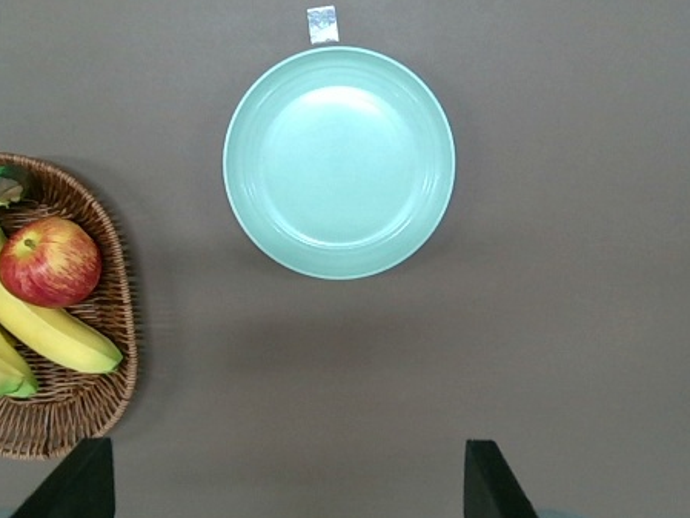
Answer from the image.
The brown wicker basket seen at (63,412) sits 0.564m from the camera.
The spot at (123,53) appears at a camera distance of 0.502m.
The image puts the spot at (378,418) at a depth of 0.582m.
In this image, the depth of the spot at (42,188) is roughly 0.512m.
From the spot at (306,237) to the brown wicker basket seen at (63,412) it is 0.287m.
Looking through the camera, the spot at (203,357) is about 0.564m away.
